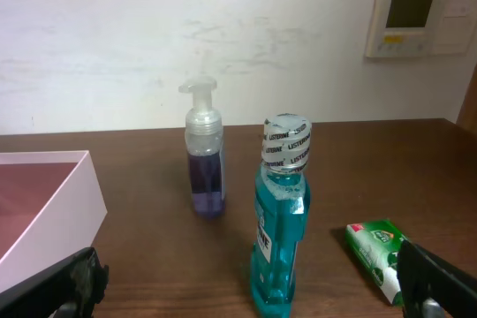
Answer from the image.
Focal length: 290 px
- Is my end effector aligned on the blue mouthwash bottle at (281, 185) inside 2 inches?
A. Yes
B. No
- A
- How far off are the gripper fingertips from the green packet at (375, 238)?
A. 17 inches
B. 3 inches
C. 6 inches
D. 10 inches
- D
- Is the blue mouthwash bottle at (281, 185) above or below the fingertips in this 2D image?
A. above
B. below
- A
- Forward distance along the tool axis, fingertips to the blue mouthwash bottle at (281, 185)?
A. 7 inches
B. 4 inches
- B
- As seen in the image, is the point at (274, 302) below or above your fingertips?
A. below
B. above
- A
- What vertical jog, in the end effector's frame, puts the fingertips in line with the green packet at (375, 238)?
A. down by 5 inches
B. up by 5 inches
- A
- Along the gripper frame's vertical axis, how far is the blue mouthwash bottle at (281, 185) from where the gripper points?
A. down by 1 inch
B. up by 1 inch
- A
